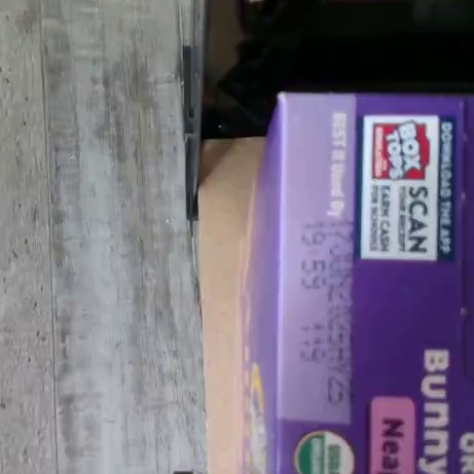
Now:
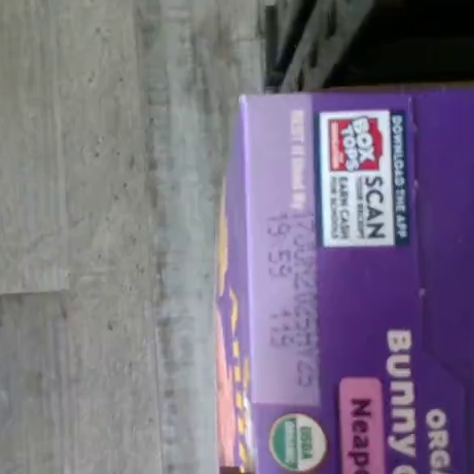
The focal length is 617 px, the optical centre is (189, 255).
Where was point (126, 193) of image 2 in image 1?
[27, 250]
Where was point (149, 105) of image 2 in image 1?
[55, 151]
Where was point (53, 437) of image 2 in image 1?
out of view
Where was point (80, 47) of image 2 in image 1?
out of view
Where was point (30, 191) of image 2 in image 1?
out of view
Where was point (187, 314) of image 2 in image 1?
[94, 389]
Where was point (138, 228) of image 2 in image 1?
[39, 290]
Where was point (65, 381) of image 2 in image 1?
out of view
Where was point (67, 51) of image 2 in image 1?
out of view
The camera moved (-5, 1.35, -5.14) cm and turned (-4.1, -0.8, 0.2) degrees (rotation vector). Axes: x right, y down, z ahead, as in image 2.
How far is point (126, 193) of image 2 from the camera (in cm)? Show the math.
In image 1: (27, 250)
Lens distortion: small
Without the rotation = (27, 250) rotated by (4.1, 0.8, -0.2) degrees = (36, 206)
Parallax in x = 36 - 126 = -90 px
Pixels from centre = 36 - 189 = -153 px
Depth = (focal length * move right - pixels from centre * move ahead) / parallax = (617 * (-5) - (-153) * (-5.14)) / (-90) = (-3085 - 786.42) / (-90) = -3871.42 / (-90) = 43.0 cm
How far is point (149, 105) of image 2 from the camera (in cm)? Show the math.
In image 1: (55, 151)
Lens distortion: small
Without the rotation = (55, 151) rotated by (4.1, 0.8, -0.2) degrees = (62, 106)
Parallax in x = 62 - 149 = -87 px
Pixels from centre = 62 - 189 = -127 px
Depth = (focal length * move right - pixels from centre * move ahead) / parallax = (617 * (-5) - (-127) * (-5.14)) / (-87) = (-3085 - 652.78) / (-87) = -3737.78 / (-87) = 43.0 cm
